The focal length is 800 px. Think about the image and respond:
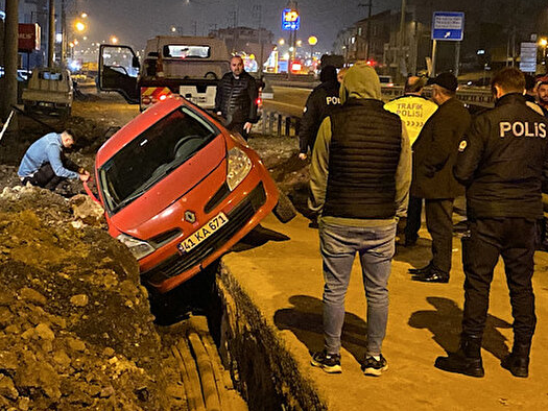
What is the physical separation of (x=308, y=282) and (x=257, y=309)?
0.94 m

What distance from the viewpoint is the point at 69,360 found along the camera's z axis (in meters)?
5.16

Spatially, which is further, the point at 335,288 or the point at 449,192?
the point at 449,192

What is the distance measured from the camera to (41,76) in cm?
2877

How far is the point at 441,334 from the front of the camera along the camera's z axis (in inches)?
227

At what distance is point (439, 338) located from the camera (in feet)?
18.6

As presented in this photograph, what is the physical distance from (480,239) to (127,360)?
2.65 metres

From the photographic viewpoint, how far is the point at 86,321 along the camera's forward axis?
603 centimetres

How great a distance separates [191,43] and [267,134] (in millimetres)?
3302

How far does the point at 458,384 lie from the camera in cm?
480

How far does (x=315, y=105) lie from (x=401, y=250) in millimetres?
2035

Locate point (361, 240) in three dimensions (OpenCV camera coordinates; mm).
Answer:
(504, 202, 4653)

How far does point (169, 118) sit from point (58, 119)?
19.9 m

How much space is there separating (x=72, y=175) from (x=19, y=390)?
5275 millimetres

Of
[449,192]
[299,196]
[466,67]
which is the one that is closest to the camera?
[449,192]

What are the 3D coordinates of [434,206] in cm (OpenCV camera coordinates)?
(142, 0, 715)

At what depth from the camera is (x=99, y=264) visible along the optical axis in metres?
7.24

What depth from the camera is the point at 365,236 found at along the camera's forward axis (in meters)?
4.63

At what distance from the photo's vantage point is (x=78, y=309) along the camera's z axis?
6.18 metres

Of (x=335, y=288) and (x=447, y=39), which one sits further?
(x=447, y=39)

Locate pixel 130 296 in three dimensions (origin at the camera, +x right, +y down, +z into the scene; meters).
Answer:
(-1.23, 0.79, 6.88)

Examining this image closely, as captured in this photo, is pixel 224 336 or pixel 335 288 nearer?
pixel 335 288

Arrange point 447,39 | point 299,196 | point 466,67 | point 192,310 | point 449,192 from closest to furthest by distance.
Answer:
point 449,192 < point 192,310 < point 299,196 < point 447,39 < point 466,67
